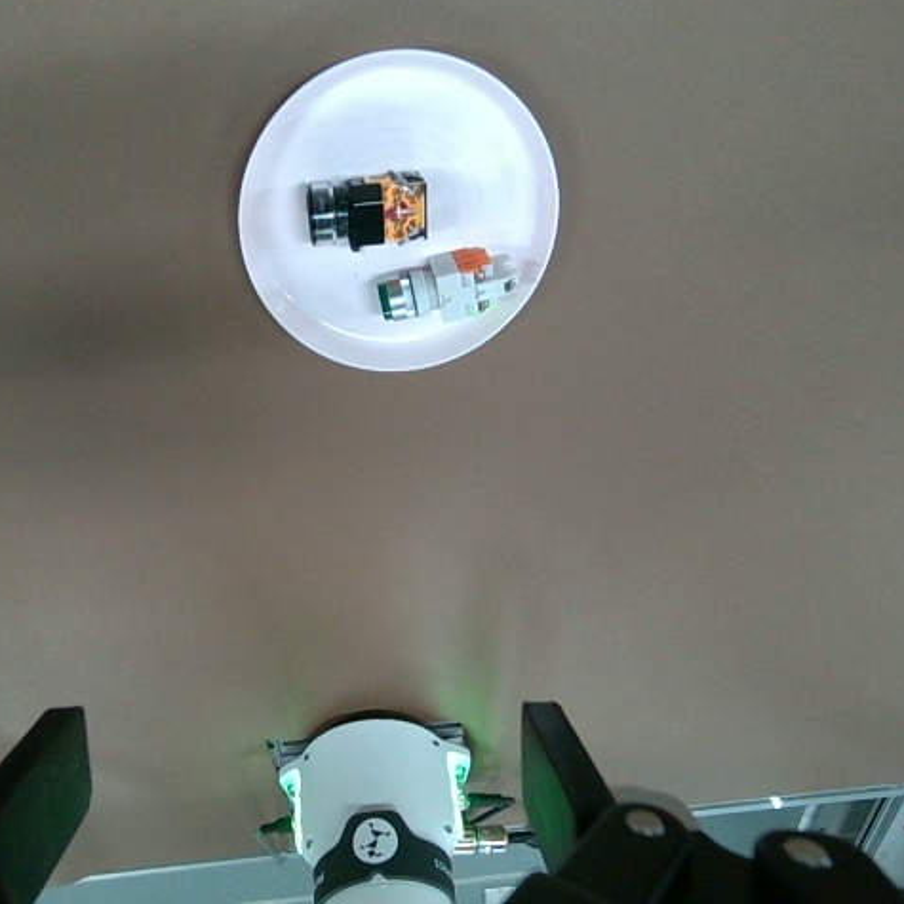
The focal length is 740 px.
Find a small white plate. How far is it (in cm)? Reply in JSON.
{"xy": [427, 113], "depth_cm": 40.4}
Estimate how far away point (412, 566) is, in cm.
59.1
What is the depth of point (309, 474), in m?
0.538
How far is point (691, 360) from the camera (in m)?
0.501
